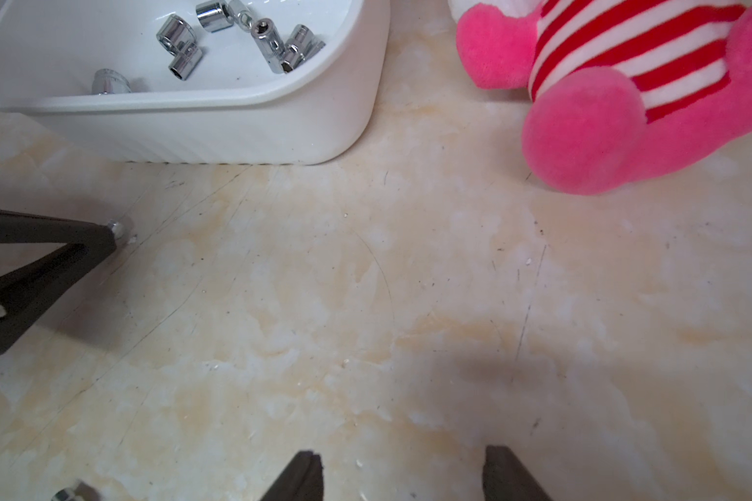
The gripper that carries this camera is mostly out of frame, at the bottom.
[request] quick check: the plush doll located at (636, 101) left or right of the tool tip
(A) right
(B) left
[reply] A
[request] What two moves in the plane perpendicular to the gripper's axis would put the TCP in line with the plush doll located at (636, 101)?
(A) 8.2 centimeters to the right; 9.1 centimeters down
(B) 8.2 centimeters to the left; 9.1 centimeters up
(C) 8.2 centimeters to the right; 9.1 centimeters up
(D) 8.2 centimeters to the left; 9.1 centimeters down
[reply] C
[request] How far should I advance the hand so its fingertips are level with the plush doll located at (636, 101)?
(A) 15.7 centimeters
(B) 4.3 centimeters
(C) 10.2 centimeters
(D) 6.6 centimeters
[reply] D
